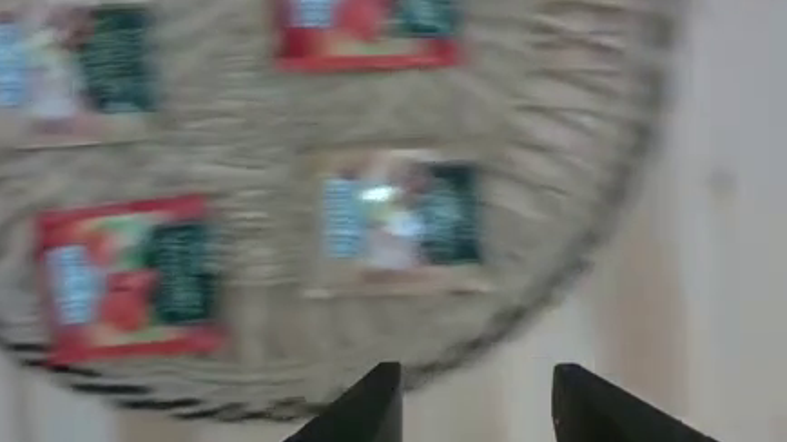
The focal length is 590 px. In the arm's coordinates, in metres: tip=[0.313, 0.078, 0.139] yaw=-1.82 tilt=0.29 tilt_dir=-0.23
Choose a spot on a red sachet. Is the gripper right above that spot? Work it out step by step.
Red sachet: pixel (133, 279)
Where the gripper would land: (447, 305)
Error right in the image ≈ -0.136 m
Error up in the image ≈ 0.011 m
Image right, in the arm's axes = (cos(yaw), sin(yaw)) = (cos(-1.82), sin(-1.82)) = (-0.247, -0.969)
Image up, in the arm's axes = (-sin(yaw), cos(yaw)) = (0.969, -0.247)
Move = error right × image right + error up × image up = -0.136 × (-0.247, -0.969) + 0.011 × (0.969, -0.247) = (0.044, 0.129) m
Goal = tip + move = (0.313, 0.078) + (0.044, 0.129) = (0.357, 0.207) m
Length of the move = √(0.044² + 0.129²) = 0.136 m
Lined up (within 0.02 m)? 0.136 ≥ 0.02, so no
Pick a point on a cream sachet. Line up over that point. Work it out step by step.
Cream sachet: pixel (403, 216)
Where the gripper would land: (447, 305)
Error right in the image ≈ -0.019 m
Error up in the image ≈ 0.037 m
Image right, in the arm's axes = (cos(yaw), sin(yaw)) = (cos(-1.82), sin(-1.82)) = (-0.247, -0.969)
Image up, in the arm's axes = (-sin(yaw), cos(yaw)) = (0.969, -0.247)
Move = error right × image right + error up × image up = -0.019 × (-0.247, -0.969) + 0.037 × (0.969, -0.247) = (0.041, 0.009) m
Goal = tip + move = (0.313, 0.078) + (0.041, 0.009) = (0.354, 0.087) m
Length of the move = √(0.041² + 0.009²) = 0.042 m
Lined up to begin with (within 0.02 m)? 0.042 ≥ 0.02, so no
